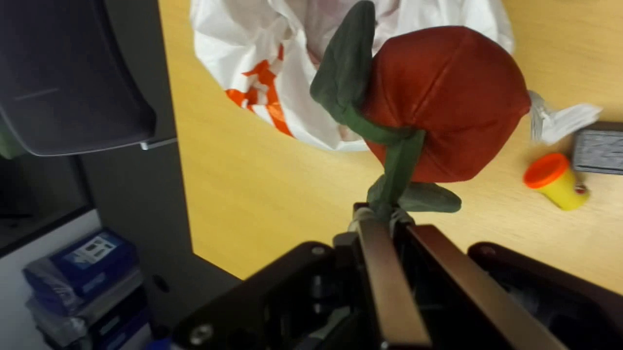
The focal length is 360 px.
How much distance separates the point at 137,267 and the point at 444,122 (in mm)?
3828

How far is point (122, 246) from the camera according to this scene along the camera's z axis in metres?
3.274

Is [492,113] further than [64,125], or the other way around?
[64,125]

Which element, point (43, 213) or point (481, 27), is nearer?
point (481, 27)

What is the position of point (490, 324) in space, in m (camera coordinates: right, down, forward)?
(0.039, 0.033, 0.079)

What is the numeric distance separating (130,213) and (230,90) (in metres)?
2.996

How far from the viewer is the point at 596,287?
0.104 m

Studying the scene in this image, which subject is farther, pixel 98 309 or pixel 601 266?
pixel 98 309

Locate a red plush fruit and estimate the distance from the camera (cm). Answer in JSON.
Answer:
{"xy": [452, 104], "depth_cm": 13.8}

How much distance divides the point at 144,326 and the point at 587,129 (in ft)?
14.279

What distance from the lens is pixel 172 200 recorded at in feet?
8.587

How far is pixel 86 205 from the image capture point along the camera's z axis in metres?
3.226

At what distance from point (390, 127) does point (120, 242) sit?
3.687 meters

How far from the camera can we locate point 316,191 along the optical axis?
2.141ft

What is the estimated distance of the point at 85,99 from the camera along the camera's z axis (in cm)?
77.4

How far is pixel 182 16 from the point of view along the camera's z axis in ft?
2.033

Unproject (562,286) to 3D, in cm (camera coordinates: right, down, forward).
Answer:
(7.2, 3.2, 10.3)

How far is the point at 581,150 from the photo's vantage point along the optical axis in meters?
0.390
